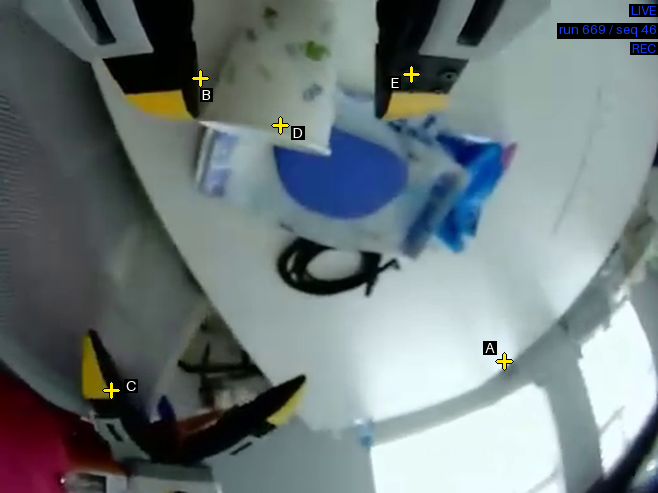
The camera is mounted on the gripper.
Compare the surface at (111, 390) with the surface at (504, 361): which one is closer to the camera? The surface at (111, 390).
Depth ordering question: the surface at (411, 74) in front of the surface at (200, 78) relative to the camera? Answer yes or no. Yes.
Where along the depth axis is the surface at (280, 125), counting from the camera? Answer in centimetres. 10.6 centimetres.
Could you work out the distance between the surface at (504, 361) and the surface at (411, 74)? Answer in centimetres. 159.8 centimetres.
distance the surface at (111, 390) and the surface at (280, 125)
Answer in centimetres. 18.8 centimetres.
